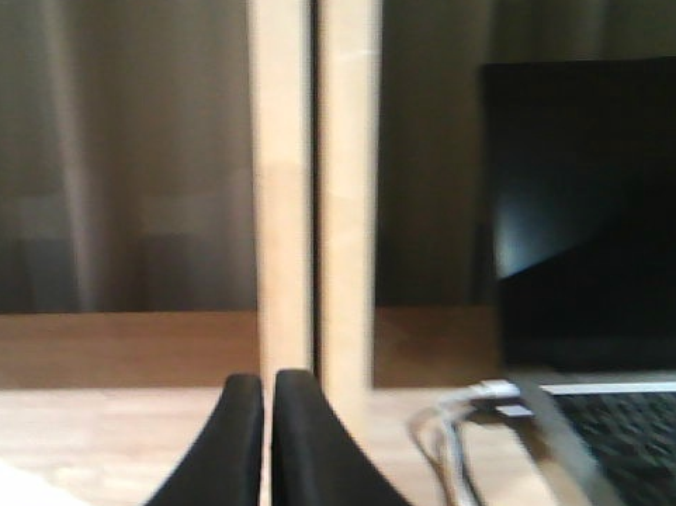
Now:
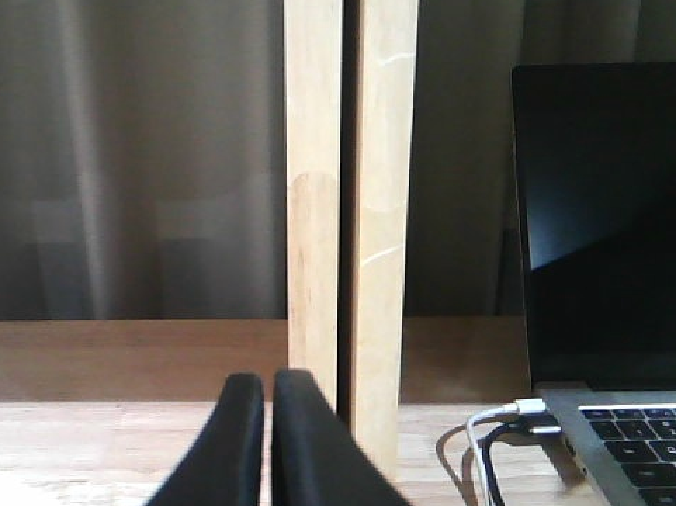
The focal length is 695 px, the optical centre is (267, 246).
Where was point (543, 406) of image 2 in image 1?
[510, 388]
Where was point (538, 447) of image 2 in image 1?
[505, 426]
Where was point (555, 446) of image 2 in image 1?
[522, 425]
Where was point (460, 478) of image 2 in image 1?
[429, 457]
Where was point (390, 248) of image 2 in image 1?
[354, 232]
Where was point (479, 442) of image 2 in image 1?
[448, 422]
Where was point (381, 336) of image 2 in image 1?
[348, 316]
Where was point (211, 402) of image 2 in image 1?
[194, 389]
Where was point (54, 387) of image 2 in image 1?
[41, 376]
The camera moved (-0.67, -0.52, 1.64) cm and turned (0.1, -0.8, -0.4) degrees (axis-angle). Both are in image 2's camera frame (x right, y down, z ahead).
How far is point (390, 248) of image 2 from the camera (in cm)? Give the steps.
Match in image 1: (354, 232)
Lens distortion: small
Corrected for the turn = (354, 232) rotated by (-0.1, 0.8, 0.4) degrees = (364, 234)
Shift in x = 364 - 390 = -26 px
Pixels from centre = 364 - 267 = 97 px
Depth = (focal length * move right - pixels from centre * move ahead) / shift = (695 * (-0.67) - 97 * 1.64) / (-26) = (-465.65 - 159.08) / (-26) = -624.73 / (-26) = 24.0 cm
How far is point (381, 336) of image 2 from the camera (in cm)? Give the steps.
Match in image 1: (348, 316)
Lens distortion: small
Corrected for the turn = (348, 316) rotated by (-0.1, 0.8, 0.4) degrees = (357, 318)
Shift in x = 357 - 381 = -24 px
Pixels from centre = 357 - 267 = 90 px
Depth = (focal length * move right - pixels from centre * move ahead) / shift = (695 * (-0.67) - 90 * 1.64) / (-24) = (-465.65 - 147.6) / (-24) = -613.25 / (-24) = 25.6 cm
